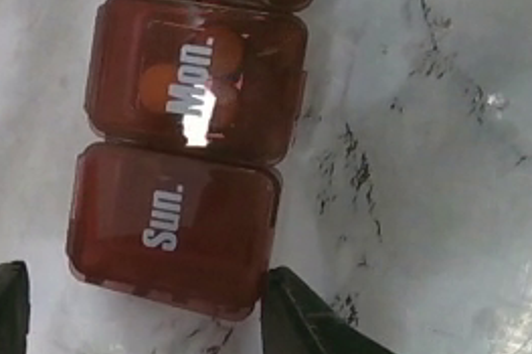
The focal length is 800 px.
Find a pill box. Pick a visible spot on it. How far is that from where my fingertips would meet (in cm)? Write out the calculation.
Where the fingertips would meet: at (143, 287), depth ≈ 14.9 cm
Pill box: at (174, 229), depth ≈ 14.1 cm
Ahead = object depth − fingertip depth = 14.1 − 14.9 = -0.8 cm
Right of the fingertips ≈ 0.6 cm
Down from the fingertips ≈ -1.1 cm
Straight-line distance = √(ahead² + right² + down²) = √((-0.8)² + 0.6² + (-1.1)²) = 1.5 cm
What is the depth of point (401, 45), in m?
0.161
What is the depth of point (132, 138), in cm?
14.3
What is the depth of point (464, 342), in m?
0.164
